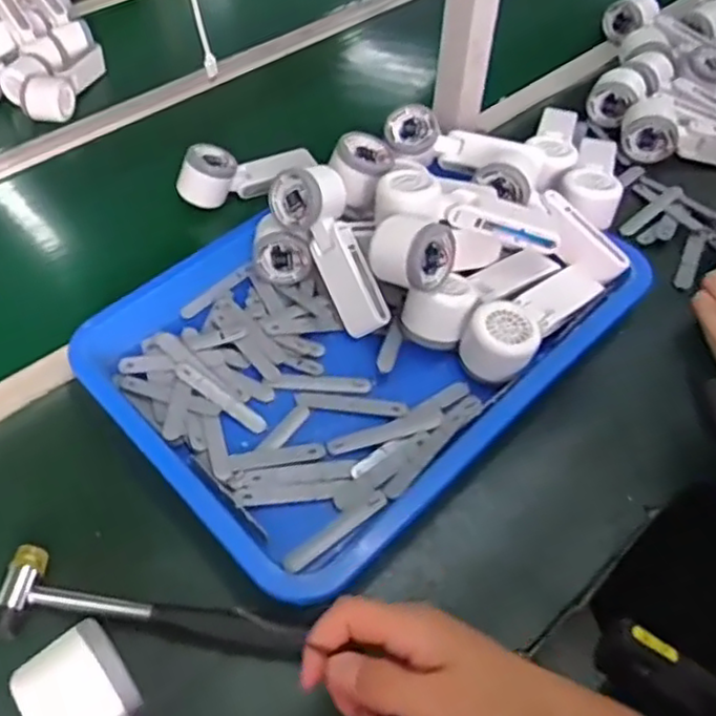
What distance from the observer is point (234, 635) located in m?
0.498

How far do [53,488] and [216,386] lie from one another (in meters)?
0.159

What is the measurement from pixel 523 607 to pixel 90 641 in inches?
11.68

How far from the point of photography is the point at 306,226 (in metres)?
0.652

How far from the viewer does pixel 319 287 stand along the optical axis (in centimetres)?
68.3

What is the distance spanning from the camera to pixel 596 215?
732 mm

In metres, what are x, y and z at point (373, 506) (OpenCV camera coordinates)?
(0.008, 0.113, 0.562)

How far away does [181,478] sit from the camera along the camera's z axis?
1.741 feet

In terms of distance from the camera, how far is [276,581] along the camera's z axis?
1.629 ft

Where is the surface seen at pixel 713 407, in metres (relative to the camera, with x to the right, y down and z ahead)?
(0.254, 0.033, 0.557)

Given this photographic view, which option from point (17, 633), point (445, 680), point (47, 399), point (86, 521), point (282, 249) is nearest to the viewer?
point (445, 680)

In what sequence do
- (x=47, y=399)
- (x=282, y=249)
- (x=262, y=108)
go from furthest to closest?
(x=262, y=108) > (x=282, y=249) > (x=47, y=399)

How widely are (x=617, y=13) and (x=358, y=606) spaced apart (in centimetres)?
99.0

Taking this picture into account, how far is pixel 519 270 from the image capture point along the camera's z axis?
2.280ft

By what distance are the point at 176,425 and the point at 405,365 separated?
21.1 cm

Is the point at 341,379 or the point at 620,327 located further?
the point at 620,327

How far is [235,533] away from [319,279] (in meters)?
0.273

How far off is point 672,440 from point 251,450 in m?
0.325

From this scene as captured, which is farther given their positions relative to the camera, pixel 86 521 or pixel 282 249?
pixel 282 249

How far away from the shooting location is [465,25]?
0.736 meters

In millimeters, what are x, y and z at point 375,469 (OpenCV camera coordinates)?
(10, 87, 576)

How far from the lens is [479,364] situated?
633 mm
